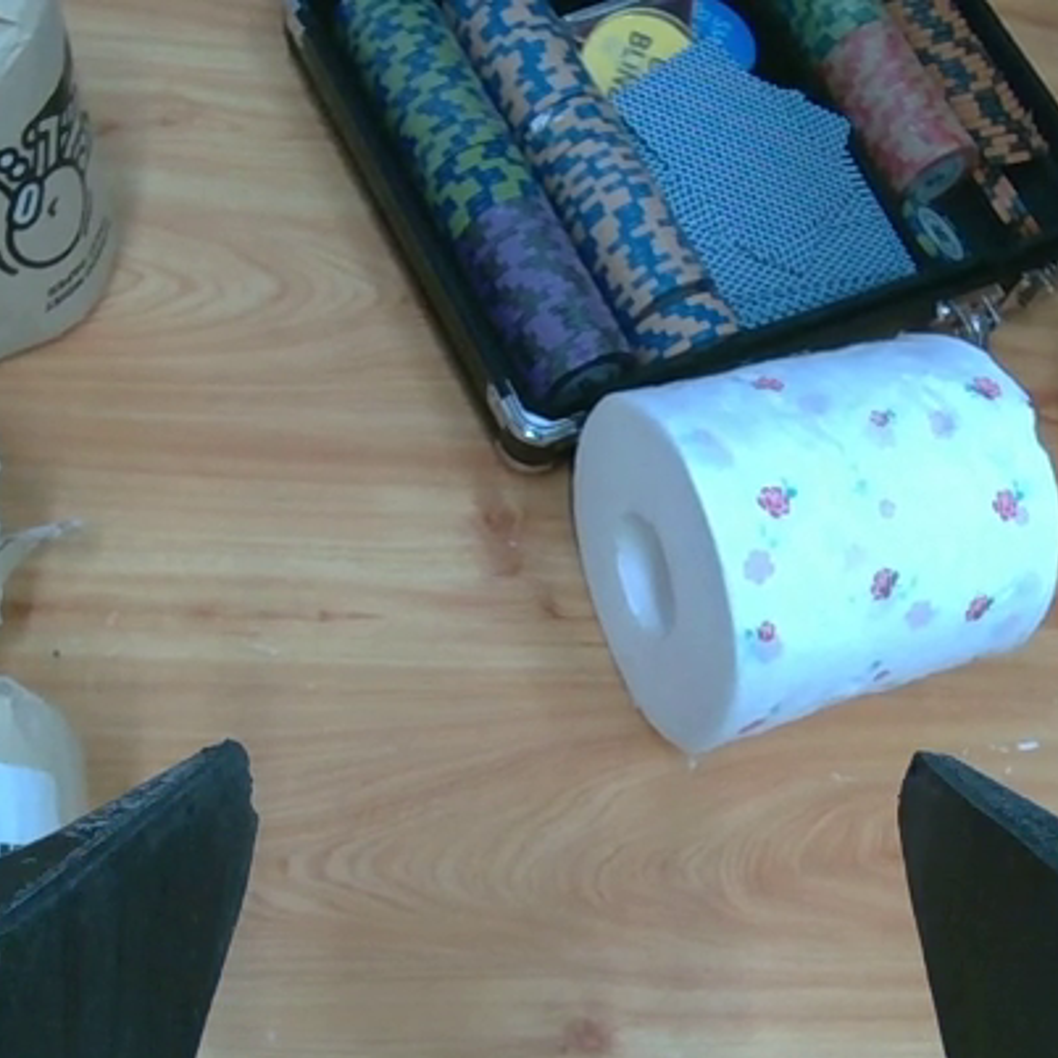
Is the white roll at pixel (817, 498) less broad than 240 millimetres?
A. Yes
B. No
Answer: A.
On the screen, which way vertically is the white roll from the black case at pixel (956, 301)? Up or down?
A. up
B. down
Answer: B.
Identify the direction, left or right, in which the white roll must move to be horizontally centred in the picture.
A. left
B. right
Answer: A.
